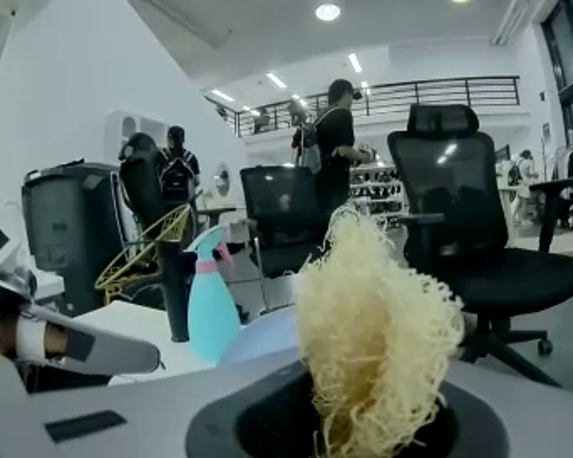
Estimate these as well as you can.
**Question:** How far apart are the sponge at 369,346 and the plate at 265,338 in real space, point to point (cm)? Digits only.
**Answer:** 34.2

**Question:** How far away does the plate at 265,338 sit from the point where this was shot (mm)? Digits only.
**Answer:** 383

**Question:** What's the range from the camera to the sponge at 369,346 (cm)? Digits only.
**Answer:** 7.2

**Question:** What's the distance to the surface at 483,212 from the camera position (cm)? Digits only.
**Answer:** 81.9

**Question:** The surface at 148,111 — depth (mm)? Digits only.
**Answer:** 2965

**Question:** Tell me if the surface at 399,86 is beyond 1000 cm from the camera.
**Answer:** No.

